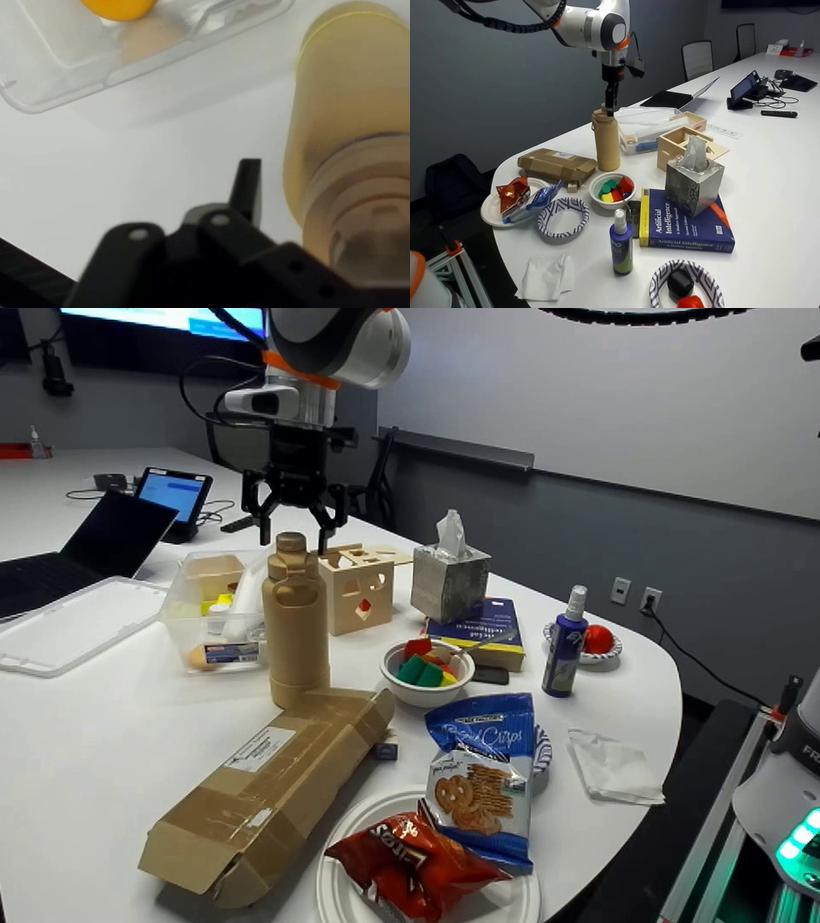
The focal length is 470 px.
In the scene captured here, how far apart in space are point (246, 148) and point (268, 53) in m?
0.093

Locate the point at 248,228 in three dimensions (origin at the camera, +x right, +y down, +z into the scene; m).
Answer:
(0.011, 0.018, 0.116)

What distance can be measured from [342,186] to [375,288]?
0.256 feet

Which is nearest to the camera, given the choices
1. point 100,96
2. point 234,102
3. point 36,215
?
point 234,102

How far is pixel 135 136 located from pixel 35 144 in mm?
101

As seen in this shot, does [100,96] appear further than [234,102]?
Yes

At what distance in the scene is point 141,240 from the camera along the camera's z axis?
0.113 m

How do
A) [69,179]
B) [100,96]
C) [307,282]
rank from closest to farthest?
[307,282]
[100,96]
[69,179]

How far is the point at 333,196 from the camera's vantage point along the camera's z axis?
6.75 inches

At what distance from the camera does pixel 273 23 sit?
374 millimetres

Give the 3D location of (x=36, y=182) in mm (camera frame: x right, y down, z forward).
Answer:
(-163, 27, 505)

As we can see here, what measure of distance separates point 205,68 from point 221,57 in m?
0.018

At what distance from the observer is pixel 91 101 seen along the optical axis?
44.8cm

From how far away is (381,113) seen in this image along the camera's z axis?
0.615ft

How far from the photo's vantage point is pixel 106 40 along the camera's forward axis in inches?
15.43

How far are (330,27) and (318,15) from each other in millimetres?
42

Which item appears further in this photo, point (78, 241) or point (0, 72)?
point (78, 241)

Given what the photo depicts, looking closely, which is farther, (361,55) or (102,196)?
(102,196)

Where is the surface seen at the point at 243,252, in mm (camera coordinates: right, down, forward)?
(9, 21, 103)

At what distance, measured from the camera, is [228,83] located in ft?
1.336

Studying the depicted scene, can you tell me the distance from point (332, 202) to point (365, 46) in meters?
0.129

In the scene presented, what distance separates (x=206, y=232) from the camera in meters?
0.114

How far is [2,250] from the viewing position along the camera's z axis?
1.876 meters
